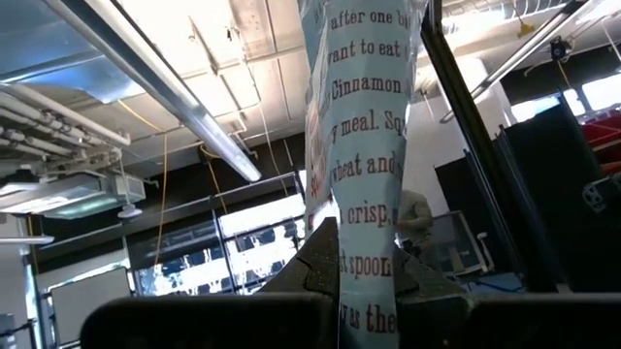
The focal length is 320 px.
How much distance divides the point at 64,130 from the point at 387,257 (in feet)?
12.915

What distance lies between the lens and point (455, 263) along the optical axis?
343.9 centimetres

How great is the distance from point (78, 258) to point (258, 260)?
8.556ft

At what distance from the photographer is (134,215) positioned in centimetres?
461.4

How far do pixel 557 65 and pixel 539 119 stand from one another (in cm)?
234.5

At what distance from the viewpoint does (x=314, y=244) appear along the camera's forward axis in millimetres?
82

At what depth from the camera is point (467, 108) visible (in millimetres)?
625

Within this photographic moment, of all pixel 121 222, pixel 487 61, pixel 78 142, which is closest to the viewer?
pixel 78 142

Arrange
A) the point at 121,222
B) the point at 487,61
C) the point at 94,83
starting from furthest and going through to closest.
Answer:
the point at 121,222, the point at 487,61, the point at 94,83

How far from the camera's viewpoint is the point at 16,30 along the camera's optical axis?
5.111ft

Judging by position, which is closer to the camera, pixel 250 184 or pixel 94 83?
pixel 94 83

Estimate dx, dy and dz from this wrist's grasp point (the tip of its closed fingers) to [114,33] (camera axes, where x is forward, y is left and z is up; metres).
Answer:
(1.401, 0.981, 0.720)

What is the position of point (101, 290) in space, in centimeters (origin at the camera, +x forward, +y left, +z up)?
(446.9, 305.3, -162.5)

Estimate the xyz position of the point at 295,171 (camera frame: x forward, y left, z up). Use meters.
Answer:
(5.018, 0.289, 0.102)

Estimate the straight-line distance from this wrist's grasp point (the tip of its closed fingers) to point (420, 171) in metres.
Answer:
4.863

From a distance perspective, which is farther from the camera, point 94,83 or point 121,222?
point 121,222

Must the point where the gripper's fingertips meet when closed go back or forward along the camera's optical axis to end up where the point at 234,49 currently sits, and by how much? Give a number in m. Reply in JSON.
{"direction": "forward", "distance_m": 2.841}

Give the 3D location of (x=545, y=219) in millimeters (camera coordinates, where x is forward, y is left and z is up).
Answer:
(2926, -2186, -397)

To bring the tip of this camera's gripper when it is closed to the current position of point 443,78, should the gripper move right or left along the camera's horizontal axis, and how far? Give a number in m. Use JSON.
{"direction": "right", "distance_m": 0.267}

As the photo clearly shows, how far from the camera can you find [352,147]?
7.0cm

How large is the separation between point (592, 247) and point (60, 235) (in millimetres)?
6324

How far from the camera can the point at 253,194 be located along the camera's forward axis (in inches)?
191.82

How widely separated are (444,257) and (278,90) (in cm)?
271.9

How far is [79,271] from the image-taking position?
14.687 feet

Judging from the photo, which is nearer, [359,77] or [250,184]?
[359,77]

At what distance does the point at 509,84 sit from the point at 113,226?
6.162 meters

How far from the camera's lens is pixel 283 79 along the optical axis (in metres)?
3.651
